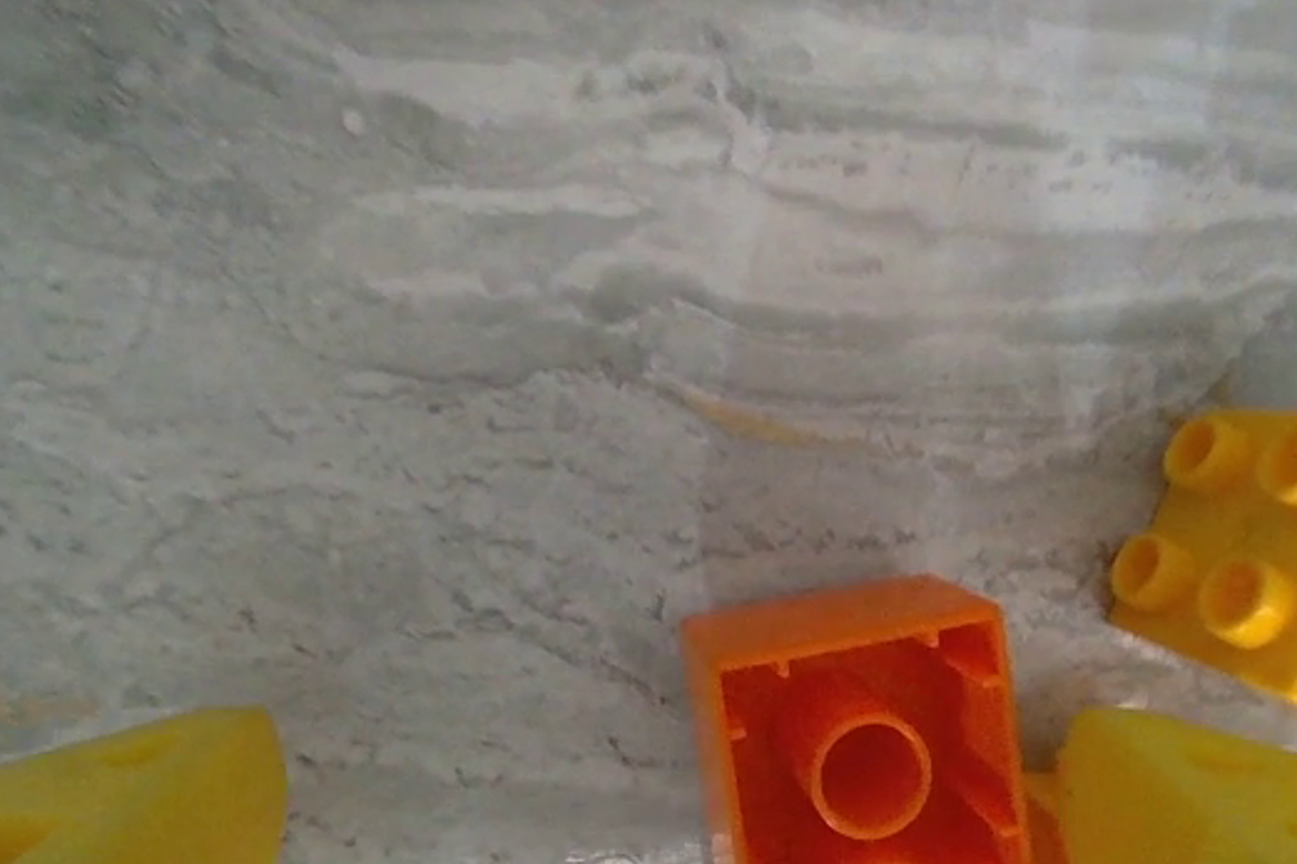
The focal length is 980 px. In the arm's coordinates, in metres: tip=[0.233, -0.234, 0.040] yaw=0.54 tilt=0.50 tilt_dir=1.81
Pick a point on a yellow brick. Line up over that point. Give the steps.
Yellow brick: at (1280, 558)
Where the gripper would land: (636, 691)
Gap right in the picture ≈ 0.066 m
Gap up in the picture ≈ 0.017 m
Picture right, in the arm's axes = (cos(yaw), sin(yaw)) = (cos(0.54), sin(0.54)) = (0.858, 0.514)
Picture up, in the arm's axes = (-sin(yaw), cos(yaw)) = (-0.514, 0.858)
Move = gap right * picture right + gap up * picture up = 0.066 * (0.858, 0.514) + 0.017 * (-0.514, 0.858) = (0.048, 0.049) m
Target = tip + move = (0.233, -0.234) + (0.048, 0.049) = (0.281, -0.185) m
Length of the move = sqrt(0.048^2 + 0.049^2) = 0.069 m
Lined up before the move (within 0.02 m)? 0.069 >= 0.02, so no
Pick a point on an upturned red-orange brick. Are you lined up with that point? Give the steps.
Upturned red-orange brick: at (867, 798)
Where the gripper would land: (636, 691)
Gap right in the picture ≈ 0.022 m
Gap up in the picture ≈ -0.008 m
Picture right, in the arm's axes = (cos(yaw), sin(yaw)) = (cos(0.54), sin(0.54)) = (0.858, 0.514)
Picture up, in the arm's axes = (-sin(yaw), cos(yaw)) = (-0.514, 0.858)
Move = gap right * picture right + gap up * picture up = 0.022 * (0.858, 0.514) + (-0.008) * (-0.514, 0.858) = (0.023, 0.004) m
Target = tip + move = (0.233, -0.234) + (0.023, 0.004) = (0.256, -0.230) m
Length of the move = sqrt(0.023^2 + 0.004^2) = 0.023 m
Lined up (within 0.02 m)? 0.023 >= 0.02, so no
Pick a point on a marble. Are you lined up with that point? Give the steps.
Marble: at (598, 297)
Where the gripper would land: (636, 691)
Gap right in the picture ≈ -0.004 m
Gap up in the picture ≈ 0.047 m
Picture right, in the arm's axes = (cos(yaw), sin(yaw)) = (cos(0.54), sin(0.54)) = (0.858, 0.514)
Picture up, in the arm's axes = (-sin(yaw), cos(yaw)) = (-0.514, 0.858)
Move = gap right * picture right + gap up * picture up = -0.004 * (0.858, 0.514) + 0.047 * (-0.514, 0.858) = (-0.028, 0.038) m
Target = tip + move = (0.233, -0.234) + (-0.028, 0.038) = (0.205, -0.196) m
Length of the move = sqrt((-0.028)^2 + 0.038^2) = 0.047 m
Lined up (within 0.02 m)? 0.047 >= 0.02, so no
